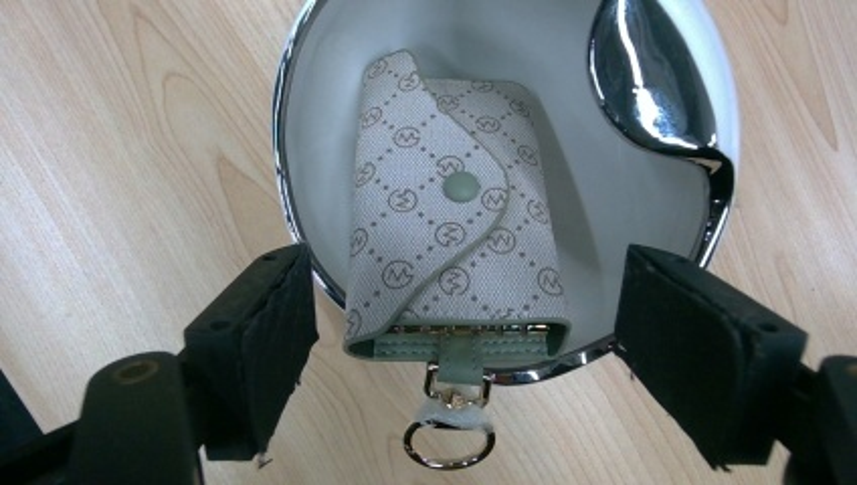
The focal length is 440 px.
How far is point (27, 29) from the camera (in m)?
0.19
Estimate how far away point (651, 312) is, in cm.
8.5
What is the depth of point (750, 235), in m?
0.23
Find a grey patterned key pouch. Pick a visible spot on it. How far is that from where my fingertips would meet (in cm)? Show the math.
Where the fingertips would meet: at (462, 267), depth ≈ 11.2 cm
Grey patterned key pouch: at (455, 298), depth ≈ 11.8 cm
Forward = object depth - fingertip depth = 11.8 - 11.2 = 0.6 cm
Right of the fingertips ≈ -0.1 cm
Down from the fingertips ≈ 0.9 cm
Straight-line distance = sqrt(forward^2 + right^2 + down^2) = sqrt(0.6^2 + (-0.1)^2 + 0.9^2) = 1.1 cm
